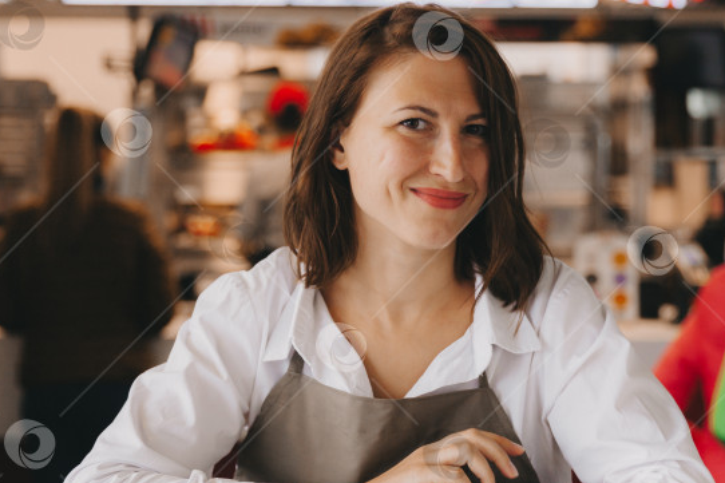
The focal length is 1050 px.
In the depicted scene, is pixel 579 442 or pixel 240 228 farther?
pixel 240 228

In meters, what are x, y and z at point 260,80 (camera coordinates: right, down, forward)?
(-0.37, -0.59, 3.90)

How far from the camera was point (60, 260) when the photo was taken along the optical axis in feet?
10.1

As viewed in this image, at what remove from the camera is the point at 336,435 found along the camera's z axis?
1.41 m

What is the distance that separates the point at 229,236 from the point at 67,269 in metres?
0.94

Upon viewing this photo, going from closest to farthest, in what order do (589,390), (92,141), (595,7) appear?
(589,390), (92,141), (595,7)

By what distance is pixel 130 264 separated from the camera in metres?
3.07

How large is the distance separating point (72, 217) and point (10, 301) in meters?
0.36

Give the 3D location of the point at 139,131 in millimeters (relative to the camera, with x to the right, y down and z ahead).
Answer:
(-815, -402, 3917)

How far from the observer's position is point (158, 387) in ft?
4.55

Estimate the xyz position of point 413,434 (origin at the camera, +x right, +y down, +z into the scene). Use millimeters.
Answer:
(69, 259, 1406)

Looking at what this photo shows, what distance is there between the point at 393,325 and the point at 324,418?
18 cm

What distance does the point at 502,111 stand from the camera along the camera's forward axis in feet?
4.79

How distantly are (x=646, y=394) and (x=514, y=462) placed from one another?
0.21m

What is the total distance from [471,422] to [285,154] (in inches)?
99.3

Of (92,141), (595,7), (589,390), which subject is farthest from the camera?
(595,7)

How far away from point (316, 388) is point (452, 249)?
0.98 feet

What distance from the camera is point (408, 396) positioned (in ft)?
4.74

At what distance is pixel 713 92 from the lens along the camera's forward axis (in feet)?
12.9

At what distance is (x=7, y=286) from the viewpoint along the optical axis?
3164 millimetres

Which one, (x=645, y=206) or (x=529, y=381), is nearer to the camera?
(x=529, y=381)

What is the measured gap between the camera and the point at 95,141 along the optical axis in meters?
3.12
